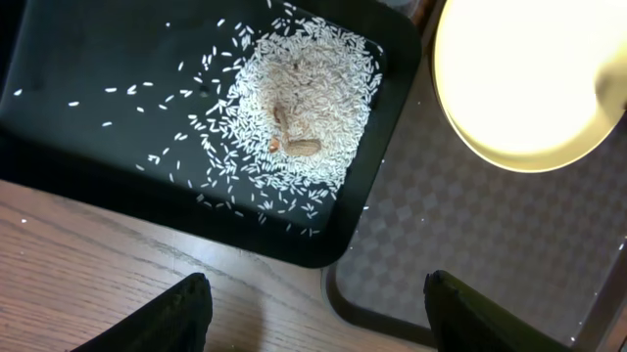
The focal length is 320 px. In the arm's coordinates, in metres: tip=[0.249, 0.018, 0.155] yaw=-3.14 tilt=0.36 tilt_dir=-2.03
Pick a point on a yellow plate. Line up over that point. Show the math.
Yellow plate: pixel (530, 55)
Where the gripper would land: (280, 192)
Gap right in the picture ≈ 0.210 m
Gap up in the picture ≈ 0.115 m
Picture right, in the arm's axes = (cos(yaw), sin(yaw)) = (cos(-3.14), sin(-3.14)) = (-1.000, -0.002)
Picture up, in the arm's axes = (-sin(yaw), cos(yaw)) = (0.002, -1.000)
Move = gap right * picture right + gap up * picture up = 0.210 * (-1.000, -0.002) + 0.115 * (0.002, -1.000) = (-0.210, -0.115) m
New position = tip + move = (0.249, 0.018) + (-0.210, -0.115) = (0.039, -0.097) m
Length of the move = sqrt((-0.210)^2 + (-0.115)^2) = 0.239 m
Lined up already (within 0.02 m)? 0.239 >= 0.02, so no
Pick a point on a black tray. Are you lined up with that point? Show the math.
Black tray: pixel (92, 45)
Where the gripper would land: (280, 192)
Gap right in the picture ≈ -0.130 m
Gap up in the picture ≈ 0.105 m
Picture right, in the arm's axes = (cos(yaw), sin(yaw)) = (cos(-3.14), sin(-3.14)) = (-1.000, -0.002)
Picture up, in the arm's axes = (-sin(yaw), cos(yaw)) = (0.002, -1.000)
Move = gap right * picture right + gap up * picture up = -0.130 * (-1.000, -0.002) + 0.105 * (0.002, -1.000) = (0.130, -0.105) m
New position = tip + move = (0.249, 0.018) + (0.130, -0.105) = (0.379, -0.087) m
Length of the move = sqrt(0.130^2 + (-0.105)^2) = 0.167 m
Lined up (within 0.02 m)? 0.167 >= 0.02, so no
